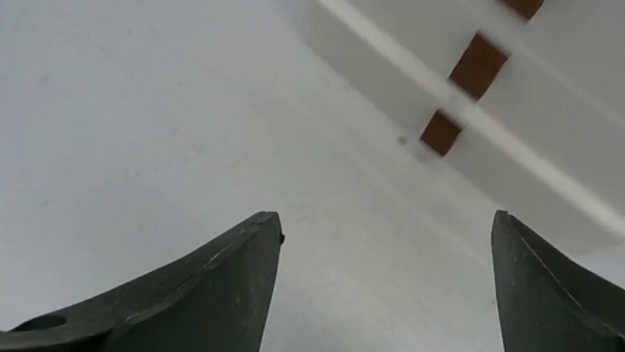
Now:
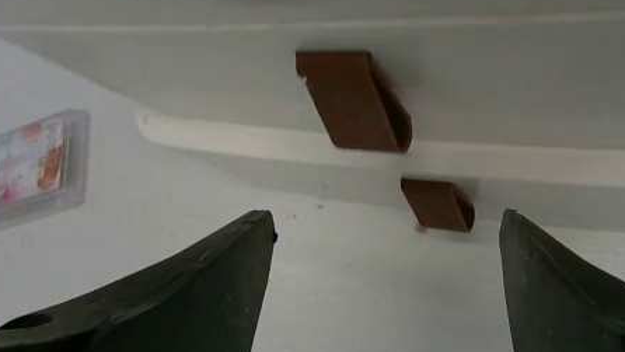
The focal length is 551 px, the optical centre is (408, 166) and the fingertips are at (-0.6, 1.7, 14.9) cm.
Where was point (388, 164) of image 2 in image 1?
[446, 98]
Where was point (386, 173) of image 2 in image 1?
[434, 102]
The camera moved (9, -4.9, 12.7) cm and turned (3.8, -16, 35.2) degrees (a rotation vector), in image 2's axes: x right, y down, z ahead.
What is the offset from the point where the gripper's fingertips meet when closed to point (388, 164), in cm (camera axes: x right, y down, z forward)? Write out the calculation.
Same point in image 1: (446, 98)
Lens distortion: small
With the camera's turn undone = (446, 98) rotated by (-3.8, 16, -35.2) degrees = (559, 73)
Parallax in x = 559 - 388 = 171 px
Pixels from centre = 559 - 408 = 151 px
Depth = (focal length · move right - pixels from centre · move ahead) / parallax = (551 · 9 - 151 · 12.7) / 171 = (4959 - 1917.7) / 171 = 3041.3 / 171 = 17.8 cm
Right of the camera = (x - centre x) · depth / focal length = (388 - 408) · 17.8 / 551 = -0.6 cm
Down from the camera = (y - centre y) · depth / focal length = (164 - 166) · 17.8 / 551 = -0.1 cm
From the fingertips = (right, down, depth) - fingertips = (-0.6, -0.1, 17.8) - (-0.6, 1.7, 14.9) = (0.0, -1.8, 2.9) cm
Between the fingers? no
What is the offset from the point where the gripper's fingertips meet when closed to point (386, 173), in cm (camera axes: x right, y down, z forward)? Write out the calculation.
Same point in image 1: (434, 102)
Lens distortion: small
With the camera's turn undone = (434, 102) rotated by (-3.8, 16, -35.2) degrees = (551, 84)
Parallax in x = 551 - 386 = 165 px
Pixels from centre = 551 - 408 = 143 px
Depth = (focal length · move right - pixels from centre · move ahead) / parallax = (551 · 9 - 143 · 12.7) / 165 = (4959 - 1816.1) / 165 = 3142.9 / 165 = 19.0 cm
Right of the camera = (x - centre x) · depth / focal length = (386 - 408) · 19.0 / 551 = -0.8 cm
Down from the camera = (y - centre y) · depth / focal length = (173 - 166) · 19.0 / 551 = 0.2 cm
From the fingertips = (right, down, depth) - fingertips = (-0.8, 0.2, 19.0) - (-0.6, 1.7, 14.9) = (-0.2, -1.5, 4.1) cm
Between the fingers? no
